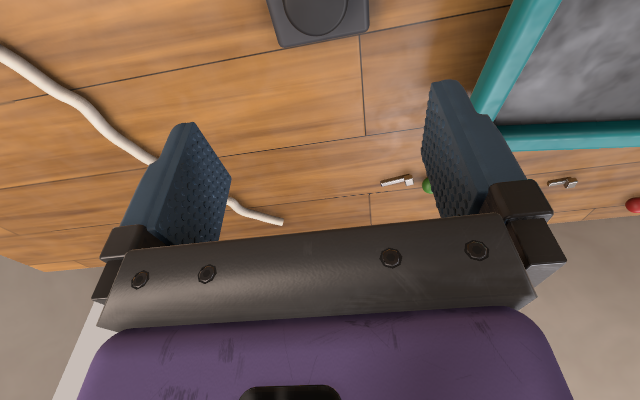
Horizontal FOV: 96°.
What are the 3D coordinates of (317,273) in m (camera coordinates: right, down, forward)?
(-0.001, 0.016, 0.064)

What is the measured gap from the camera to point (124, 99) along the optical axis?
35.3 centimetres

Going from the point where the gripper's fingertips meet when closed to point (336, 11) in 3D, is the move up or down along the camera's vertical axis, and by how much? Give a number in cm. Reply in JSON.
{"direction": "up", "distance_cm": 12.3}

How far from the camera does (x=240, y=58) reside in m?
0.314

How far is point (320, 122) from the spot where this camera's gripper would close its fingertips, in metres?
0.270

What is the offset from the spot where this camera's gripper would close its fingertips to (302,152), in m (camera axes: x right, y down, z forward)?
(-0.024, -0.044, 0.304)

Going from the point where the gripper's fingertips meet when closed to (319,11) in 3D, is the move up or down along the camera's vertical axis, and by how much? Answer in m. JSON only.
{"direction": "up", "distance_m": 0.123}

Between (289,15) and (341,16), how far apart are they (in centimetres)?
4.2

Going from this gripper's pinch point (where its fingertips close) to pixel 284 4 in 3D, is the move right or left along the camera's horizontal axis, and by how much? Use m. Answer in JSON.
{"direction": "left", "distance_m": 0.026}

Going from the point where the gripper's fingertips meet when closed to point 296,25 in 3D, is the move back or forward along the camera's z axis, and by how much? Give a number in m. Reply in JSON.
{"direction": "forward", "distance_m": 0.109}

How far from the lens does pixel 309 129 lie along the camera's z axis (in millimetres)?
396

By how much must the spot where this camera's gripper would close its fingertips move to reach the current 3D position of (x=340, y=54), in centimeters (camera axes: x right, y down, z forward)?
(2.5, -13.1, 18.4)

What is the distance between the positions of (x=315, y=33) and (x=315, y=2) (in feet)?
0.075

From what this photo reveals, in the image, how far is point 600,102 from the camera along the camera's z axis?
12.04 inches

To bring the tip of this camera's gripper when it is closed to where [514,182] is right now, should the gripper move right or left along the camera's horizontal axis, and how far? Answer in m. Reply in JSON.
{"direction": "right", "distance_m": 0.052}

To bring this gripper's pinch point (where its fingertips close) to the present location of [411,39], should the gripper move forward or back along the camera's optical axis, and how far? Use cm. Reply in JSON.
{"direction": "forward", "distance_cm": 17.2}

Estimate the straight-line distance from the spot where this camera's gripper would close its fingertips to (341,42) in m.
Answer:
0.223

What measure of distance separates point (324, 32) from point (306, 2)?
2.7 centimetres

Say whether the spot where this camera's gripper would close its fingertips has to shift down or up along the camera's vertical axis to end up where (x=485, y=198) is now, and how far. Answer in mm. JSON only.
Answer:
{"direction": "down", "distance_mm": 27}

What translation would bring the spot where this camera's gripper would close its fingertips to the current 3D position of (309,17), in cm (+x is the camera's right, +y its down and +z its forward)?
(-0.6, -12.0, 10.4)
